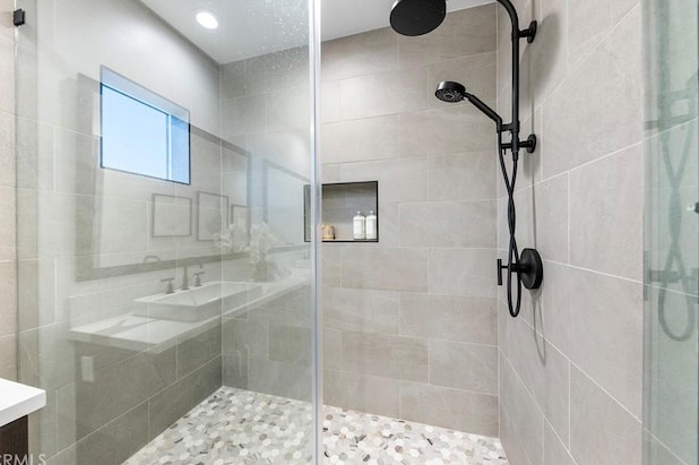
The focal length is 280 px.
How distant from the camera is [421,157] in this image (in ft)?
5.10

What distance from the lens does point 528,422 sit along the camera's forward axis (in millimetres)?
1065

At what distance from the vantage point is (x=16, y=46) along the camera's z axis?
827 mm

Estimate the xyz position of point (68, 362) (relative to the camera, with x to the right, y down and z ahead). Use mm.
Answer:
(-981, 453, 964)

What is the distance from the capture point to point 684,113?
36 centimetres

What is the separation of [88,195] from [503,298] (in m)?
1.78

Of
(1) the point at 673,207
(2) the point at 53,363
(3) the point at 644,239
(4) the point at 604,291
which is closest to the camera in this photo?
(1) the point at 673,207

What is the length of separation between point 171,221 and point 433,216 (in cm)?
125

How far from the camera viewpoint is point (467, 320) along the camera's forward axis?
1504 mm

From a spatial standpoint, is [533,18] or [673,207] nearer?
[673,207]

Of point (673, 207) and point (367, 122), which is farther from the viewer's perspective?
point (367, 122)

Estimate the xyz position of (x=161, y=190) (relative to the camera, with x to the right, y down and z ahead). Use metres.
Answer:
(-0.74, -0.17, 1.09)

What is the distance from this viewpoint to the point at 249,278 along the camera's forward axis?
1.11m

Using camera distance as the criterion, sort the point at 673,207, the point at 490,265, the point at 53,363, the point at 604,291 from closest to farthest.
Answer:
the point at 673,207, the point at 604,291, the point at 53,363, the point at 490,265

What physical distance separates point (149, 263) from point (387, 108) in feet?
4.60

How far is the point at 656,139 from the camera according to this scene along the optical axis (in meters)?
0.42

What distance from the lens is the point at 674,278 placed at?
39 cm

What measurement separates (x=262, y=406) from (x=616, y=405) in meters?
1.05

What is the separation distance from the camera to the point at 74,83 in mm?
944

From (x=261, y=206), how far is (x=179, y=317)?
1.87ft

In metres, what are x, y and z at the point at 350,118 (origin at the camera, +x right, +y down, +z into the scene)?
(0.00, -0.68, 1.66)

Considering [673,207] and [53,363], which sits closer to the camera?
[673,207]

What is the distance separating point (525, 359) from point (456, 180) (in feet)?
2.87
